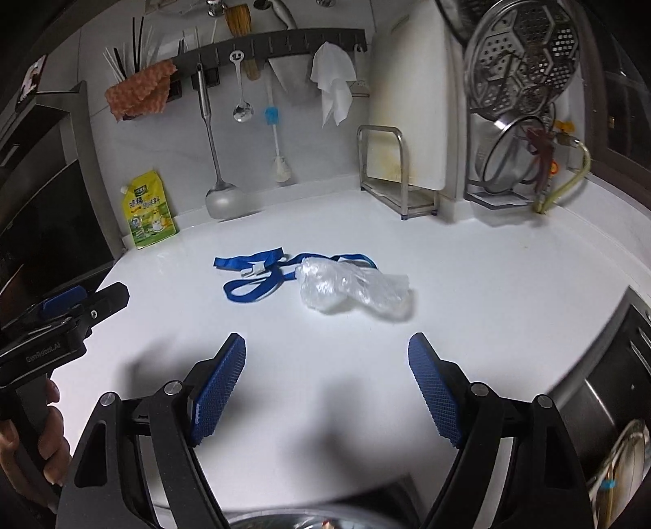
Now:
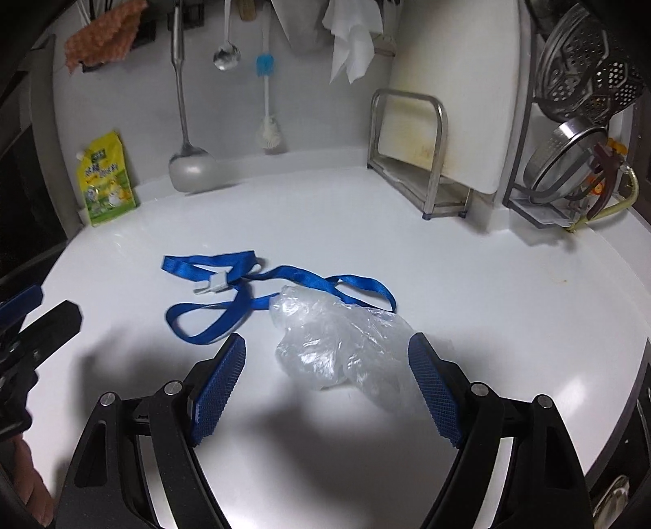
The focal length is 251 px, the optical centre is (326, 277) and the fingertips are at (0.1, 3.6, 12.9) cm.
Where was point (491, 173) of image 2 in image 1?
[438, 173]
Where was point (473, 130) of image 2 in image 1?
[423, 146]
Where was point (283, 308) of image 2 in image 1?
[303, 268]
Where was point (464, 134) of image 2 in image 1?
[419, 149]
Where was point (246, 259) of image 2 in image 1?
[276, 253]
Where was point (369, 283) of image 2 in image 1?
[359, 257]
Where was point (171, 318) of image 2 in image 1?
[227, 290]
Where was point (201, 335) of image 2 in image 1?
[248, 295]
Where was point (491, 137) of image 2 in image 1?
[434, 148]
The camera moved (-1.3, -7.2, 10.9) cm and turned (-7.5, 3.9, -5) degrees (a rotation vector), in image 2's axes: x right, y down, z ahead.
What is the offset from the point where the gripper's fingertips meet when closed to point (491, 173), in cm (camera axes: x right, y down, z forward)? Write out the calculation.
Match in image 1: (438, 173)
Lens distortion: too large to triangulate
Estimated depth ≈ 20.5 cm
Right of the camera ≈ 17.4 cm
Down from the camera ≈ -11.0 cm
From the fingertips = (right, down, depth) - fingertips = (17.4, -11.0, 20.5) - (0.1, 3.6, 12.9) = (17.3, -14.6, 7.6) cm
Between the fingers? no
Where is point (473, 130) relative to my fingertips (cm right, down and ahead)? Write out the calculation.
Match in image 1: (423, 146)
Lens distortion: too large to triangulate
Estimated depth ≈ 20.5 cm
Right of the camera ≈ 16.2 cm
Down from the camera ≈ -16.3 cm
From the fingertips = (right, down, depth) - fingertips = (16.2, -16.3, 20.5) - (0.1, 3.6, 12.9) = (16.1, -19.9, 7.6) cm
Between the fingers? no
